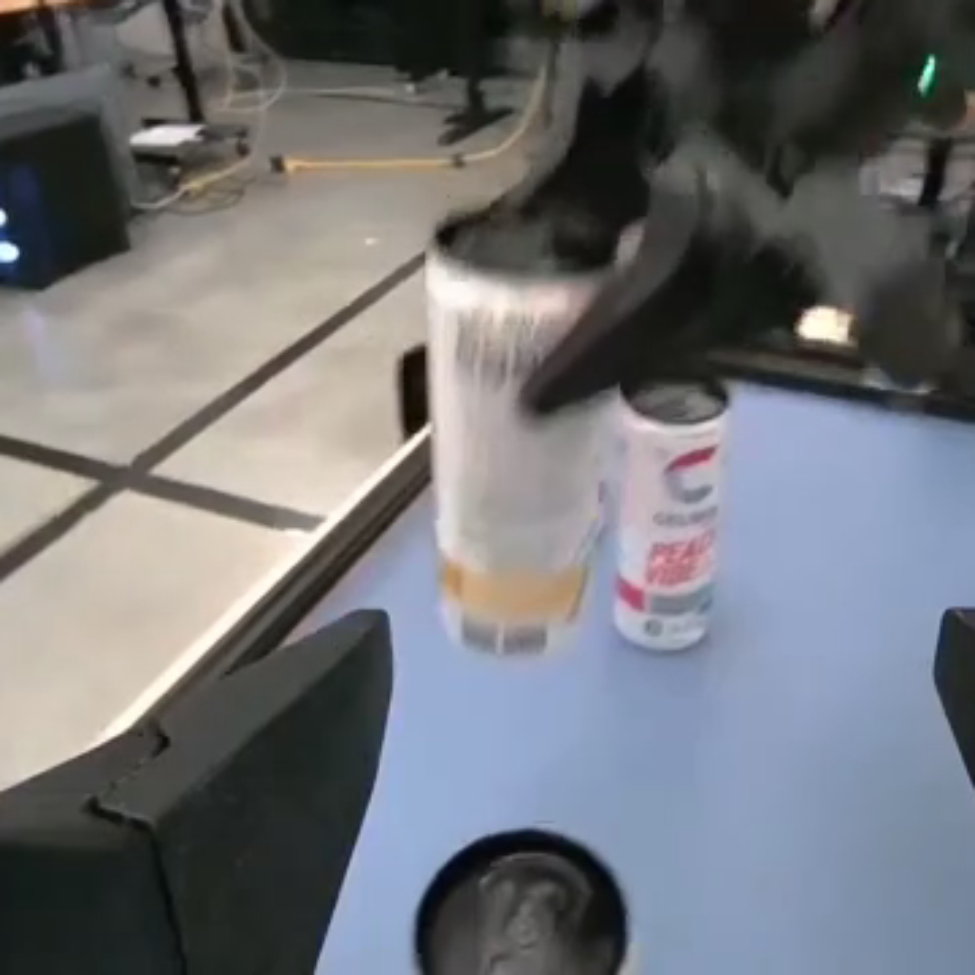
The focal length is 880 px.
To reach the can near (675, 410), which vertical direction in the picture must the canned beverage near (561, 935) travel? up
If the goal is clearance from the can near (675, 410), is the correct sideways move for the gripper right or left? left
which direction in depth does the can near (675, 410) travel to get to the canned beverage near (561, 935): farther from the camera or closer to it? closer
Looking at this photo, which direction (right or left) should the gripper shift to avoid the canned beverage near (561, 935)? right
